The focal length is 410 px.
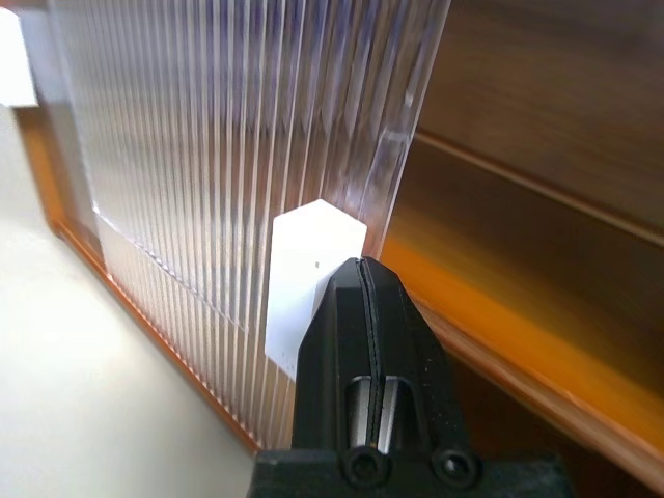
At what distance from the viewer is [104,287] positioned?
355 millimetres

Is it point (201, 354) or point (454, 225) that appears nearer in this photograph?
point (454, 225)

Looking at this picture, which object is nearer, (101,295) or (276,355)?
(276,355)

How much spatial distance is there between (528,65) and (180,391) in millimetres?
280

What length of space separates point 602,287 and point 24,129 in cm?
39.3

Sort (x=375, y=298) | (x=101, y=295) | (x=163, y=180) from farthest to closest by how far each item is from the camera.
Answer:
1. (x=101, y=295)
2. (x=163, y=180)
3. (x=375, y=298)

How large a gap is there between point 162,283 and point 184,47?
12.6 centimetres

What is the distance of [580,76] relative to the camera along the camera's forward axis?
0.097 m

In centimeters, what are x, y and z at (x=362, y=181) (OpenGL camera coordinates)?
(1.0, 1.8, -10.9)

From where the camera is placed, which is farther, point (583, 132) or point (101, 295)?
point (101, 295)

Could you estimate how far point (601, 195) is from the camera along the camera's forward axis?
0.339 feet

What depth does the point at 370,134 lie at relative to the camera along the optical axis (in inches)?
4.24

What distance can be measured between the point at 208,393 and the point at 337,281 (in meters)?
0.221

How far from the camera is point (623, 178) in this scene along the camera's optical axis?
0.328 feet

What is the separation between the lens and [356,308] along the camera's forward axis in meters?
0.083

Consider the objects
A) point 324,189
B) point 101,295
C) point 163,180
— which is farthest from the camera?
point 101,295

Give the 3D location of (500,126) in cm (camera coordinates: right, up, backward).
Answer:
(4.7, 3.2, -10.9)

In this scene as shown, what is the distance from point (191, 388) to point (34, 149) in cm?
23.7

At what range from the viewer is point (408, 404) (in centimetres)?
6.8

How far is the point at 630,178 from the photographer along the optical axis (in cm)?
9.9

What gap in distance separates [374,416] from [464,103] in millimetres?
86

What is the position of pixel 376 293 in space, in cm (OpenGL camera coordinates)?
(1.1, -1.0, -8.8)

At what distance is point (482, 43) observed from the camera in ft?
0.347
